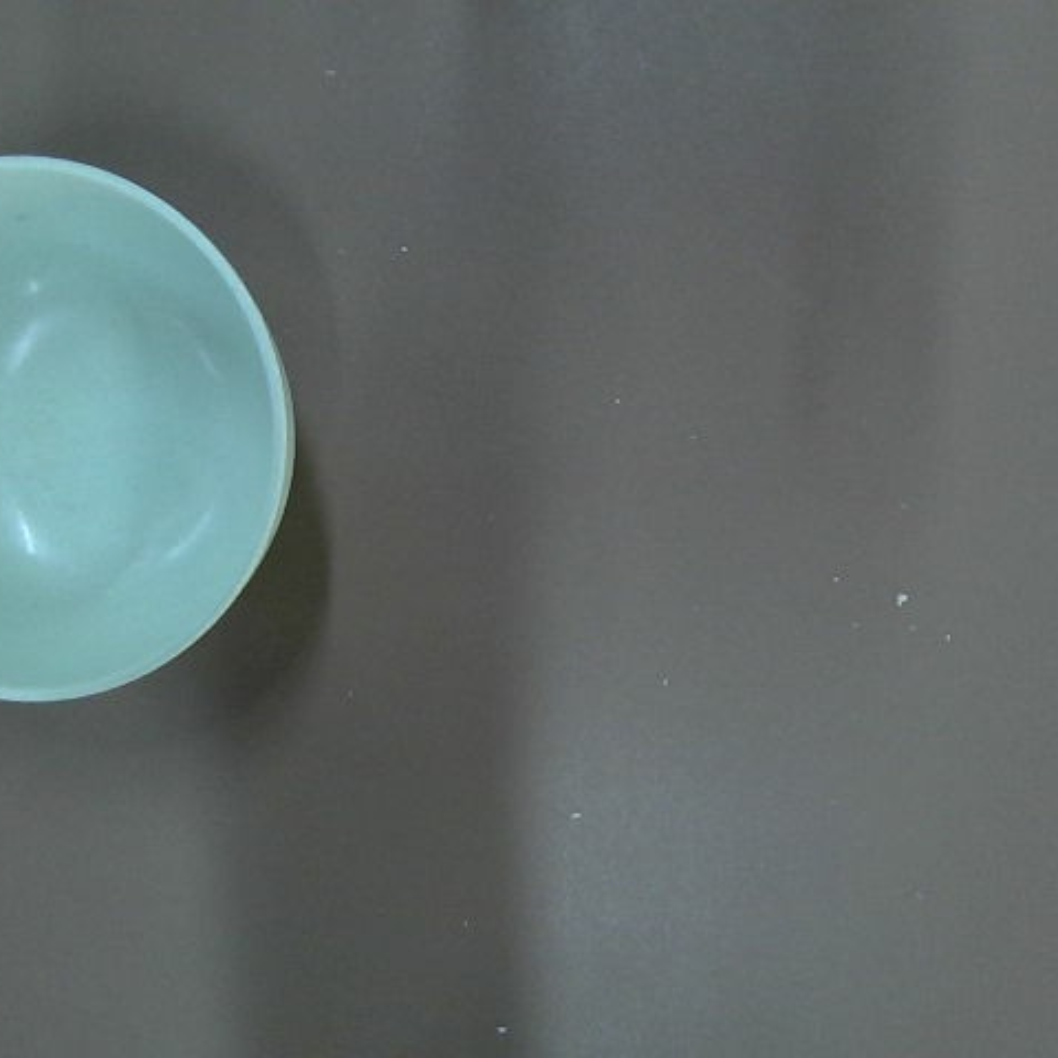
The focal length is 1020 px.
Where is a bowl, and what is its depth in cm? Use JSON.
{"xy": [62, 430], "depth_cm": 30.8}
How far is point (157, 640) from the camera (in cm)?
26.6
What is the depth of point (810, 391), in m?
0.291
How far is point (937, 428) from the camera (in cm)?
28.9
